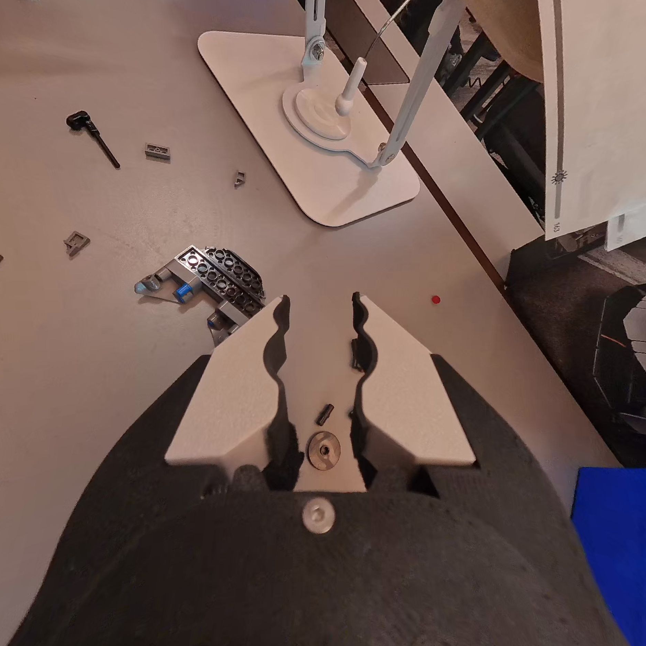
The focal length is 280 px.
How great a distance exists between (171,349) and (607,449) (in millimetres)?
451

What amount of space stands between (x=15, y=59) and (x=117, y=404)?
0.249 metres

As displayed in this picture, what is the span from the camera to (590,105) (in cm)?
12.0

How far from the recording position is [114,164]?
0.192m

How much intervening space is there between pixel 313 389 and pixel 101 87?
276 mm

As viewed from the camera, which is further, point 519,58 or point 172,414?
point 519,58

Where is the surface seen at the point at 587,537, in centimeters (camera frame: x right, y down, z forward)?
(22.4, 18.2, 23.4)

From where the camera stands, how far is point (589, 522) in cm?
24.1

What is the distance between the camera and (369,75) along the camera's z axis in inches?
14.12

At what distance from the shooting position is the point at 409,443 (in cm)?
6.6

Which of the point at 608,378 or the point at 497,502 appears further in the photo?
the point at 608,378

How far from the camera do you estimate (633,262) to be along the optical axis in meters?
0.237

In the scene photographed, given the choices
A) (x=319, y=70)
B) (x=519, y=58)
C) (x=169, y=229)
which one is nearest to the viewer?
(x=519, y=58)

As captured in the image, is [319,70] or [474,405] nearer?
[474,405]

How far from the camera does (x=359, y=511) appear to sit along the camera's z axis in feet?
0.163

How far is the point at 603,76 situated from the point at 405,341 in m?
0.138

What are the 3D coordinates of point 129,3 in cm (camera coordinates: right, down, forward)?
(-17.0, -27.9, 24.3)

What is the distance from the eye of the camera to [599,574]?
0.695ft

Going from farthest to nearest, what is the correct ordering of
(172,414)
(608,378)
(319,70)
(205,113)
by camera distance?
(319,70) > (608,378) > (205,113) > (172,414)

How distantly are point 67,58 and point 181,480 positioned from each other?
316mm

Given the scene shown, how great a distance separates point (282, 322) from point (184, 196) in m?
0.154

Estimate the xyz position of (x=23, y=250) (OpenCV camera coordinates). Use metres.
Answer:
(-0.173, -0.041, 0.158)

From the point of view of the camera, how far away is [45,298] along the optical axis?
155mm
